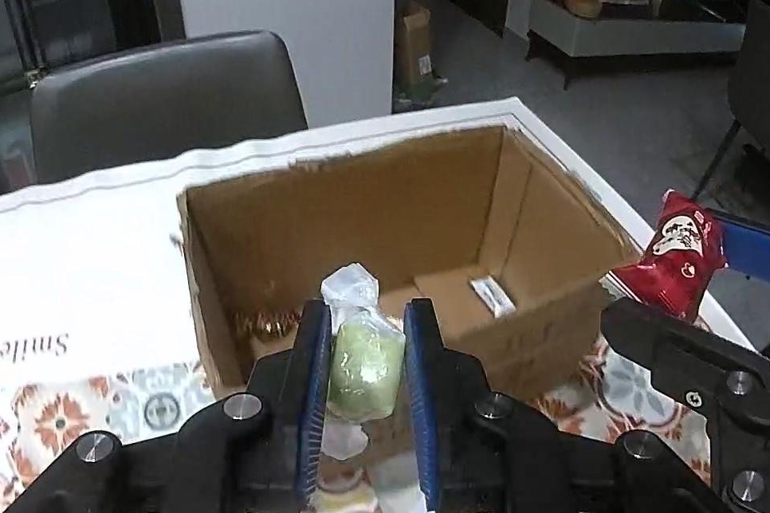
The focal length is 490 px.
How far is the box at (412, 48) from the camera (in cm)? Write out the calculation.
Actual size ≈ 31.0 cm
Edge pixels: (411, 1), (414, 96)
Size in pixels = √((414 - 411)² + (96 - 1)²) = 95 px
Depth = focal length × actual size / size in pixels = 490 × 31.0 / 95 = 159.9 cm
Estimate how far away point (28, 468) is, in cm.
26.5
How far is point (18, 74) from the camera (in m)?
1.190
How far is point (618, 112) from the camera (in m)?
2.105
